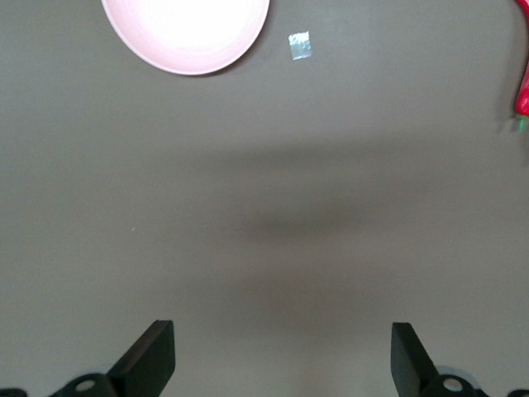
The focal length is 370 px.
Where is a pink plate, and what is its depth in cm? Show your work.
Position in the image: (188, 13)
Edges: (107, 16), (265, 16)
Size in pixels = 265 - 107 = 158 px
Actual size ~ 18.6 cm
Depth = focal length * actual size / size in pixels = 370 * 18.6 / 158 = 43.6 cm
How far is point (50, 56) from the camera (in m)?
0.468
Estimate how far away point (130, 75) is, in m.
0.474
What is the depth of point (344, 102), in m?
0.483
